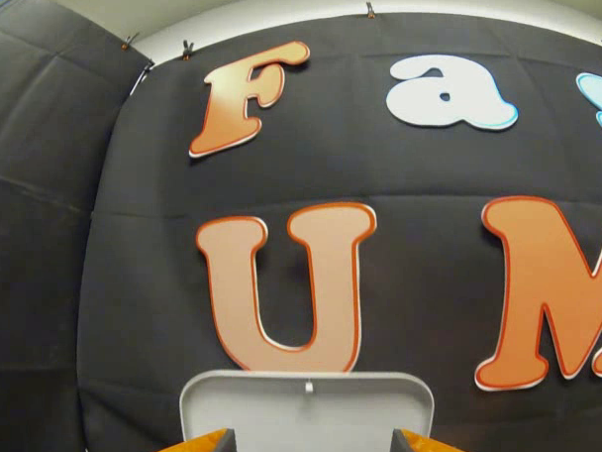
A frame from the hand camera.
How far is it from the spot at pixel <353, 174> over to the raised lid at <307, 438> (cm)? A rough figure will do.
44 cm
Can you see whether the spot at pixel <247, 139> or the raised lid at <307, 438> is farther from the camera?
The spot at pixel <247, 139>
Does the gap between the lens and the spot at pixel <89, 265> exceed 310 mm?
Yes
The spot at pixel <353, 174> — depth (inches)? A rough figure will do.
21 in
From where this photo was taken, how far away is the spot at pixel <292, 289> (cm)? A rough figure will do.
49 cm
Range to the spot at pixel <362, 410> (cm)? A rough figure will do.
20 cm
